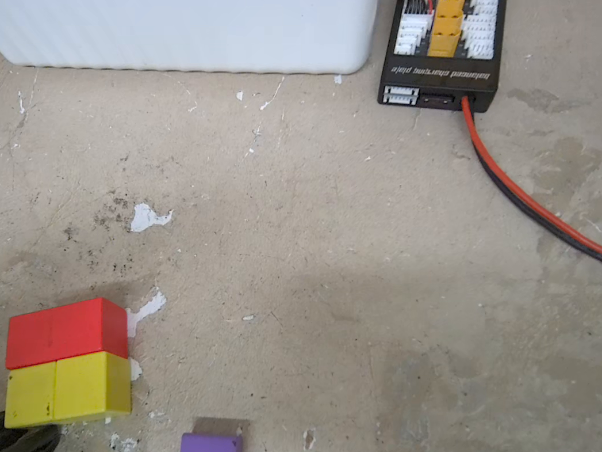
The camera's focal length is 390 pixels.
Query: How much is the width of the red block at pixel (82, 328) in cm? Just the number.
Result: 2.9
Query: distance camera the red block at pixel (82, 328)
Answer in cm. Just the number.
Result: 21.9
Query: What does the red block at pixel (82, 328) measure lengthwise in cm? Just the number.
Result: 6.7
